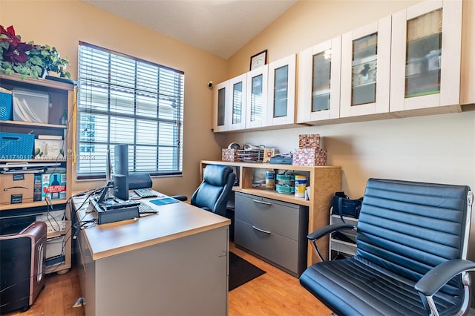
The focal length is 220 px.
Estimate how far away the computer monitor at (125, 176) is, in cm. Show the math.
Endpoints: (126, 144), (126, 200)
Real size ≈ 39.6 cm
Size in the image = 200 - 144 = 56 px
Depth = focal length × real size / size in the image = 220 × 39.6 / 56 = 155.6 cm
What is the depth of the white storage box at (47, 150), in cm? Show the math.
Endpoints: (34, 149), (64, 149)
Real size ≈ 27.8 cm
Size in the image = 64 - 34 = 30 px
Depth = focal length × real size / size in the image = 220 × 27.8 / 30 = 203.9 cm
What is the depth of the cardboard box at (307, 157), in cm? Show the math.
Endpoints: (292, 157), (326, 157)
Real size ≈ 36.1 cm
Size in the image = 326 - 292 = 34 px
Depth = focal length × real size / size in the image = 220 × 36.1 / 34 = 233.6 cm
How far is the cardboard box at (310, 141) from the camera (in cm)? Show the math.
Endpoints: (298, 140), (320, 140)
Real size ≈ 23.9 cm
Size in the image = 320 - 298 = 22 px
Depth = focal length × real size / size in the image = 220 × 23.9 / 22 = 239.0 cm
